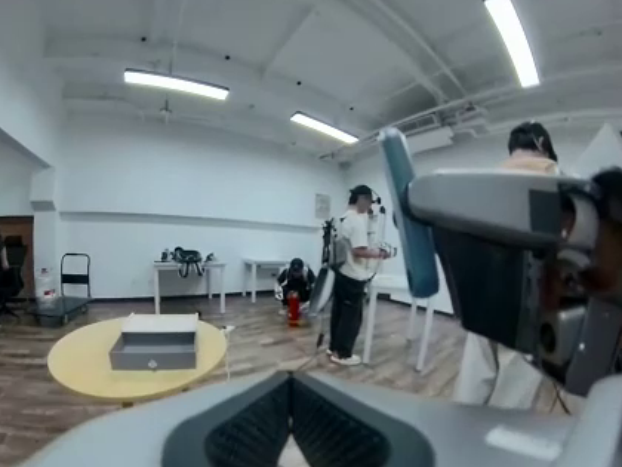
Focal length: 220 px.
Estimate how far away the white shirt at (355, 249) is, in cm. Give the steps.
Physical size ≈ 53.3 cm
Endpoints: (354, 211), (357, 279)
Size in pixels = √((357 − 354)² + (279 − 211)²) = 68 px
Depth = focal length × physical size / size in pixels = 220 × 53.3 / 68 = 172.4 cm
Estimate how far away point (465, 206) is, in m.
0.084
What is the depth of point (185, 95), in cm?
253.9
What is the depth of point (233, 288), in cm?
379.2
